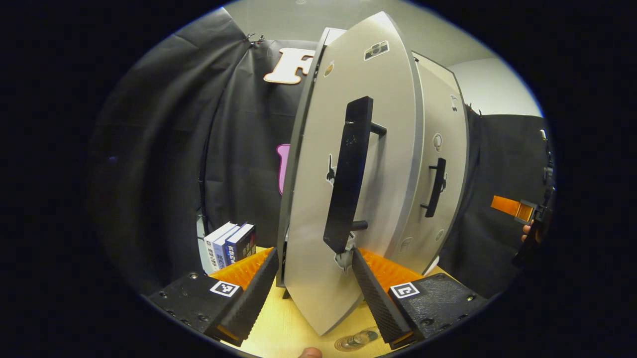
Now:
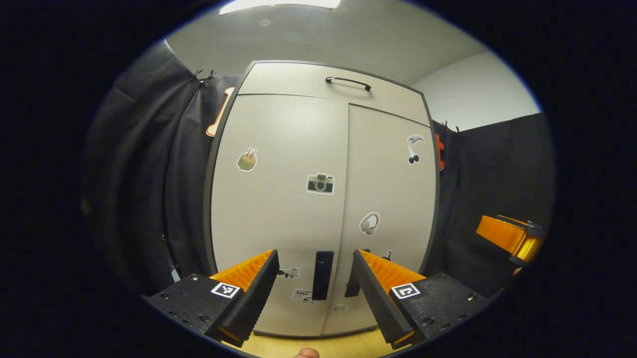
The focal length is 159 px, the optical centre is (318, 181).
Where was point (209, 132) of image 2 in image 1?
[267, 79]
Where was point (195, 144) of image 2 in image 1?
[248, 90]
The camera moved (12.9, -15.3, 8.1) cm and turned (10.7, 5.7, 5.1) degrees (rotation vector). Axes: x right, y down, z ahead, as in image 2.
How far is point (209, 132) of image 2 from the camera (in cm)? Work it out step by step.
Match in image 1: (267, 79)
Lens distortion: too large to triangulate
Depth: about 52.8 cm
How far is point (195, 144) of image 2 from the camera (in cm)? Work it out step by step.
Match in image 1: (248, 90)
Lens distortion: too large to triangulate
Depth: about 53.7 cm
